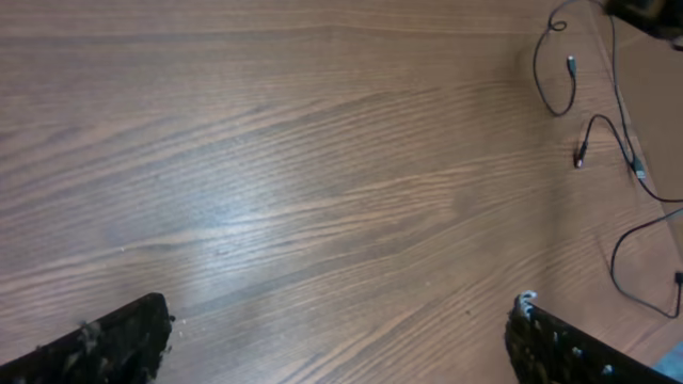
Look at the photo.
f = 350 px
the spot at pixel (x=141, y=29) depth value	36 centimetres
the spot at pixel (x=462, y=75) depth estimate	55 centimetres
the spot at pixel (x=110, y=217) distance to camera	32 centimetres
